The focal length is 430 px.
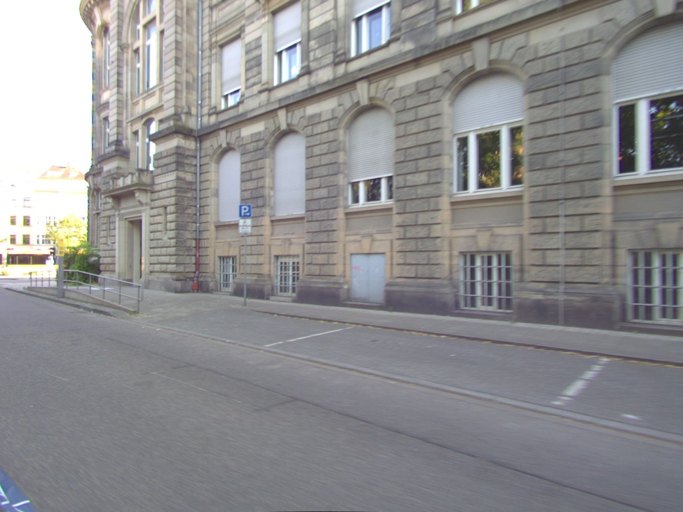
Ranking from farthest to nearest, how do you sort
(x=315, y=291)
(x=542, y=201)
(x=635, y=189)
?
(x=315, y=291)
(x=542, y=201)
(x=635, y=189)

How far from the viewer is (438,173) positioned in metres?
11.1

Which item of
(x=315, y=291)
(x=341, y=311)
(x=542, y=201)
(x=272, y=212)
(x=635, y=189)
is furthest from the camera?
(x=272, y=212)

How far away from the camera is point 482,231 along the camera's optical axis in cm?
1043

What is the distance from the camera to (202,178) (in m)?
17.9

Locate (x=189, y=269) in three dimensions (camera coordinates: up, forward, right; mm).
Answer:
(-554, 17797, -6451)

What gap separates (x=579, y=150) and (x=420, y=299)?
15.8ft

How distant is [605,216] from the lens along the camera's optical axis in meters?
8.81

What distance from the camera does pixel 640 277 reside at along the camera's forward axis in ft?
28.5

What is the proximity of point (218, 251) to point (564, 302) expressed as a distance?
12.9m

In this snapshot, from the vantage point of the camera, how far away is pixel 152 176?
61.5 feet

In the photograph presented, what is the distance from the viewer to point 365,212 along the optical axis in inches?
502

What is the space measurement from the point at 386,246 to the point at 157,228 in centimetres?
1111

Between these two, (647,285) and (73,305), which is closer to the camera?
(647,285)

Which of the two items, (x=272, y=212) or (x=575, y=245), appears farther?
(x=272, y=212)

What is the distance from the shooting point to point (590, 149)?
8.92 meters

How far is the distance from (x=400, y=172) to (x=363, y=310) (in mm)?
3934

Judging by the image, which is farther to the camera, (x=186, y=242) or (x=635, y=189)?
(x=186, y=242)

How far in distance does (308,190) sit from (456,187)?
16.2 feet

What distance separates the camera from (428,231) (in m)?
11.2

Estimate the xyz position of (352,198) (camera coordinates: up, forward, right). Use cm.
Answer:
(179, 1352, 34)

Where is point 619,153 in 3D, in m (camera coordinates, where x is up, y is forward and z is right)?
(2.05, 9.01, 5.71)

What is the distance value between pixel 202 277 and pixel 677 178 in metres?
15.6
